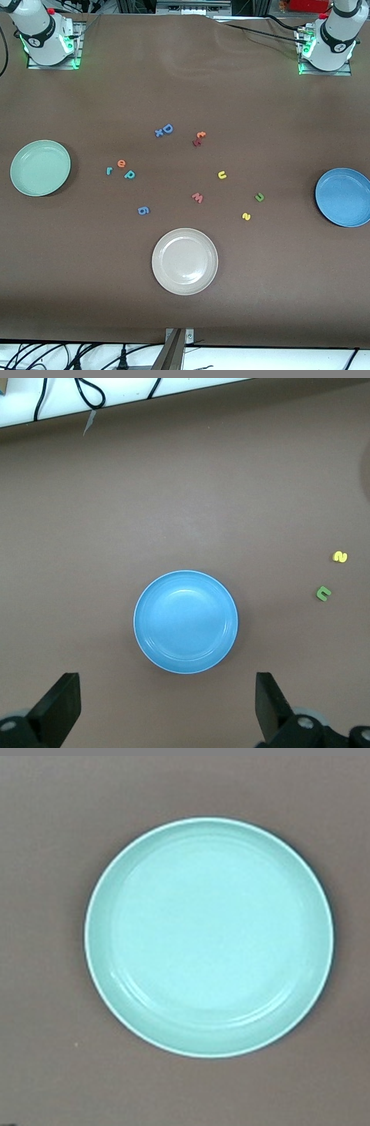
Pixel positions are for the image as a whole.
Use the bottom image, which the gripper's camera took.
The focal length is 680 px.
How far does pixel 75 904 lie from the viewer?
58.3cm

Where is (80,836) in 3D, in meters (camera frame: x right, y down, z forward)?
(-0.084, -0.086, 0.567)

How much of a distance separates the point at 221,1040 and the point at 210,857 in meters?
0.154

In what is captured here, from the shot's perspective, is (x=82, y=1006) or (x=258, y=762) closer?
(x=258, y=762)

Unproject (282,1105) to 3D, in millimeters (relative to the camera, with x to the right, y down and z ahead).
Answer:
(88, 146, 608)

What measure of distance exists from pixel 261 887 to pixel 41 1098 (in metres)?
0.274

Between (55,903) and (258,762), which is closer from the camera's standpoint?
(258,762)

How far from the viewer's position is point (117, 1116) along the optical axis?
24.81 inches

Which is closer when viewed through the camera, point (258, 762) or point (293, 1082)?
point (258, 762)

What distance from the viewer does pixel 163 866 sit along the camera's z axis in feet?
1.833

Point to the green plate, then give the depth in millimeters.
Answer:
(210, 934), 571 millimeters

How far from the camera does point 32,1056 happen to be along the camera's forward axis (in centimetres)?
62.4

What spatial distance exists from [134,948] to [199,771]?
6.15 inches

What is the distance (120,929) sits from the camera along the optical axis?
22.61 inches

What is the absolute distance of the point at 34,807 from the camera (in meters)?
0.566

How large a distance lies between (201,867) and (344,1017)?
0.177m

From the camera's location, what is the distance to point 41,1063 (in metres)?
0.625

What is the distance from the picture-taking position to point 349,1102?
60.0 centimetres
